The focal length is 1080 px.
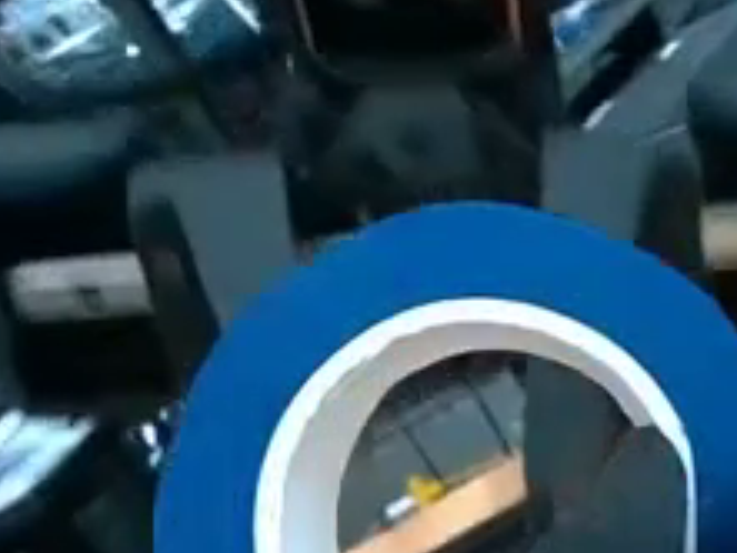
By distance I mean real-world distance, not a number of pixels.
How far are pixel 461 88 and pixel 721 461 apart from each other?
0.15 meters

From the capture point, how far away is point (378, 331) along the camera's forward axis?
106 millimetres

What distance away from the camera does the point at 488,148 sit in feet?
0.75

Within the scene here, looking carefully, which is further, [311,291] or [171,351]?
[171,351]

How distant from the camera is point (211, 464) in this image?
0.352ft

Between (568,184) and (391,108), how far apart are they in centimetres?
4.2

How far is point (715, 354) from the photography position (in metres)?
0.10

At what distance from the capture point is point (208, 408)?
10.8 cm

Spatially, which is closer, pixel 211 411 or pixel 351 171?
pixel 211 411

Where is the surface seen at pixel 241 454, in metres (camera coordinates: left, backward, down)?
(0.011, -0.107, 0.017)

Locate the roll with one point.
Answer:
(441, 401)

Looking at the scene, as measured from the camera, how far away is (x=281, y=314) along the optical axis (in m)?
0.11

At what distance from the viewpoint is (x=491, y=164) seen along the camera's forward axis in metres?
0.23

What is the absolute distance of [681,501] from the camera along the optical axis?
0.08m

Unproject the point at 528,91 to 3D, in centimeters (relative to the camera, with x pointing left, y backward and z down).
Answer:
(-3.5, -23.2, -4.0)

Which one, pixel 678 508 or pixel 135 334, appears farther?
pixel 135 334

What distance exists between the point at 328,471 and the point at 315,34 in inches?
5.54

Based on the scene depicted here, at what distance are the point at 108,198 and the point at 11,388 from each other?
0.05m
